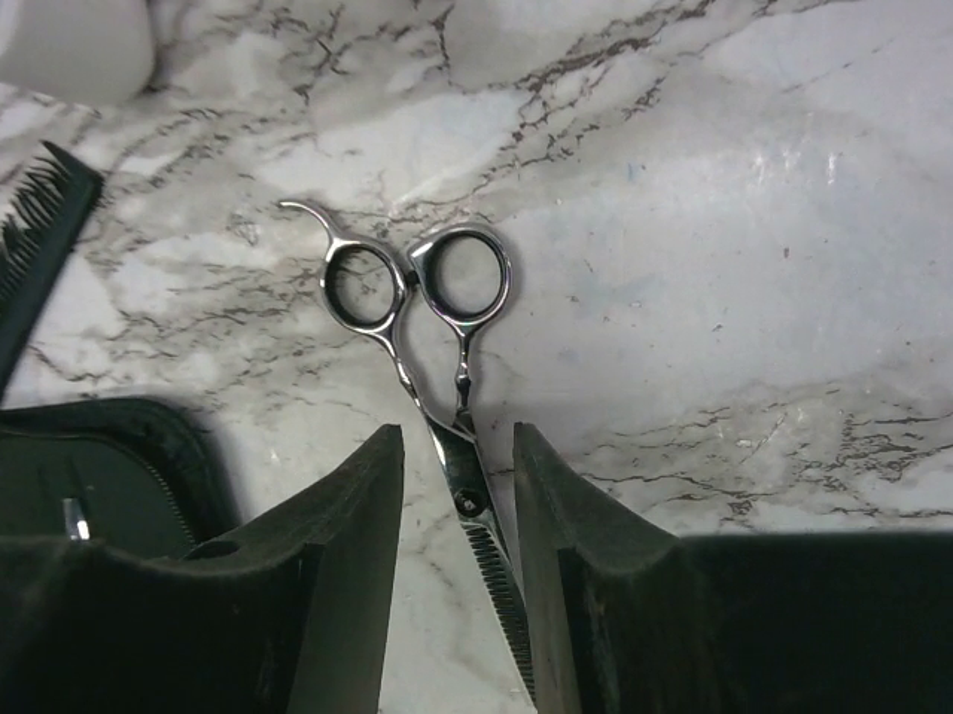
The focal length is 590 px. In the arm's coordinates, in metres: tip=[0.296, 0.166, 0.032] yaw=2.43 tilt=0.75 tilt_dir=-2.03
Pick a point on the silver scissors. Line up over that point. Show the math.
Silver scissors: at (454, 439)
Spot straight below the gripper: (473, 419)
Gap right in the picture ≈ -0.005 m
Gap up in the picture ≈ -0.006 m
Picture right, in the arm's axes = (cos(yaw), sin(yaw)) = (cos(2.43), sin(2.43)) = (-0.757, 0.653)
Picture up, in the arm's axes = (-sin(yaw), cos(yaw)) = (-0.653, -0.757)
Move = gap right × picture right + gap up × picture up = -0.005 × (-0.757, 0.653) + (-0.006) × (-0.653, -0.757) = (0.008, 0.001) m
Goal = tip + move = (0.296, 0.166) + (0.008, 0.001) = (0.304, 0.167) m
Length of the move = √(0.008² + 0.001²) = 0.008 m
Lined up to begin with (within 0.02 m)? 0.008 < 0.02, so yes
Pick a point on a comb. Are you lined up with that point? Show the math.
Comb: at (54, 201)
Spot straight below the gripper: (473, 419)
Gap right in the picture ≈ -0.132 m
Gap up in the picture ≈ 0.066 m
Picture right, in the arm's axes = (cos(yaw), sin(yaw)) = (cos(2.43), sin(2.43)) = (-0.757, 0.653)
Picture up, in the arm's axes = (-sin(yaw), cos(yaw)) = (-0.653, -0.757)
Move = gap right × picture right + gap up × picture up = -0.132 × (-0.757, 0.653) + 0.066 × (-0.653, -0.757) = (0.057, -0.136) m
Goal = tip + move = (0.296, 0.166) + (0.057, -0.136) = (0.353, 0.030) m
Length of the move = √(0.057² + (-0.136)²) = 0.147 m
Lined up (within 0.02 m)? 0.147 ≥ 0.02, so no
